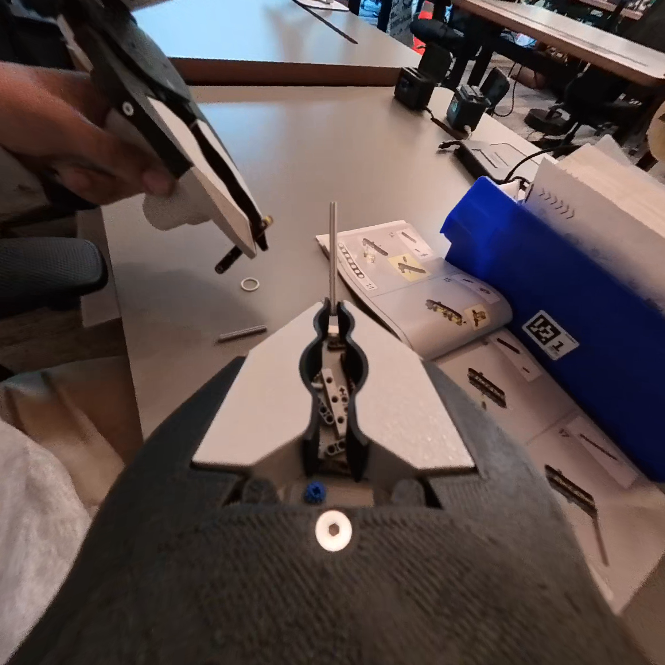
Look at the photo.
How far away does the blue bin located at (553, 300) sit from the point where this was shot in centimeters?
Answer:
24
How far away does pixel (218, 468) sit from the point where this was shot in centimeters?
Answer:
6
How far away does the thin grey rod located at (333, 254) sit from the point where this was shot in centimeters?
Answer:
16
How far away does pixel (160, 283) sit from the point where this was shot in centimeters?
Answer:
27
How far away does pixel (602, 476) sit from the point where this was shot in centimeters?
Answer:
22
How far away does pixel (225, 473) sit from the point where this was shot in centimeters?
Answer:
6
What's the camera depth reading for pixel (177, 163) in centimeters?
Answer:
17
